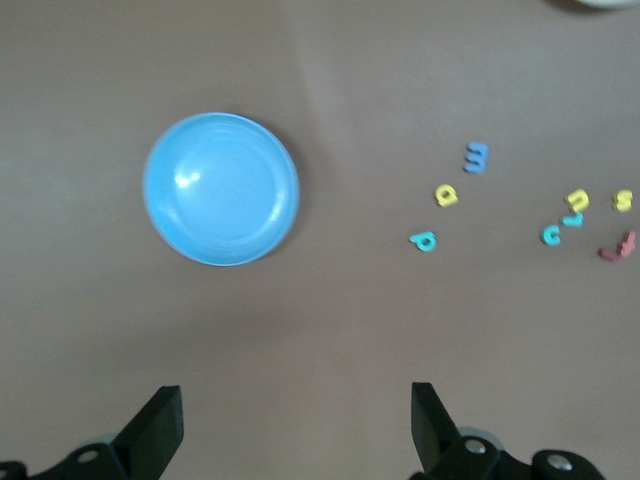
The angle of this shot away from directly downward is 10°.
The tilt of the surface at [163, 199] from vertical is 62°.
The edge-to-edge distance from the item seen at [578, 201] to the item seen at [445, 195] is 0.147 m.
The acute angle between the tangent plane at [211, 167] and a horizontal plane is 1°.
